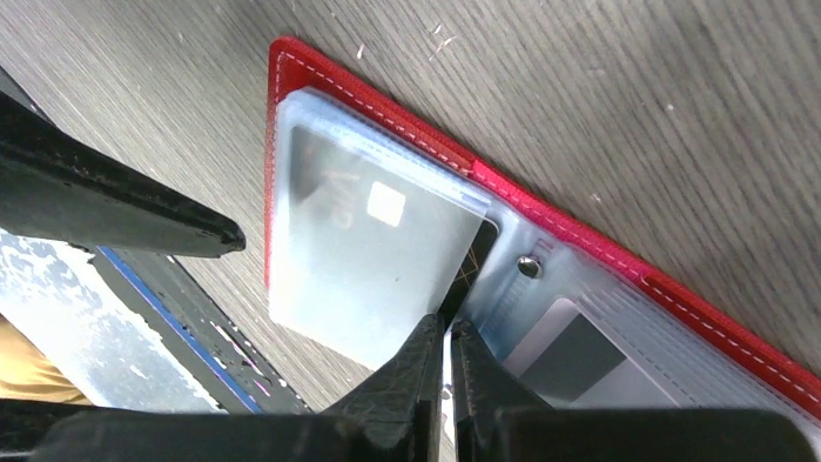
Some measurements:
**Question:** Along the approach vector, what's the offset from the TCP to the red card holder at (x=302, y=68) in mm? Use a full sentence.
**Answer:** Depth-wise, along the approach, the red card holder lies in front of the fingers by 32 millimeters.

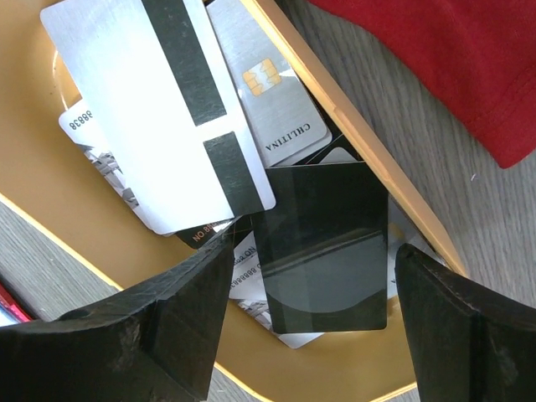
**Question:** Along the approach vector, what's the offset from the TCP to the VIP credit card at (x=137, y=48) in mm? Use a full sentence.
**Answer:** Depth-wise, along the approach, the VIP credit card at (x=137, y=48) lies in front of the fingers by 31 millimeters.

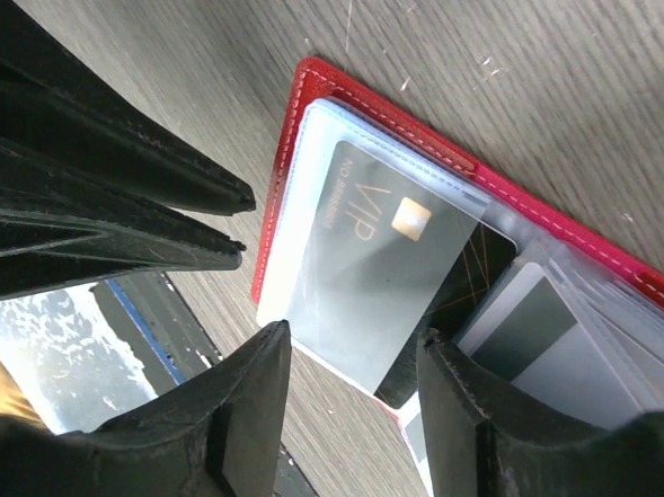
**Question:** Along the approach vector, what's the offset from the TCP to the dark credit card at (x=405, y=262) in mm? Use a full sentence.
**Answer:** Depth-wise, along the approach, the dark credit card at (x=405, y=262) lies in front of the fingers by 9 millimeters.

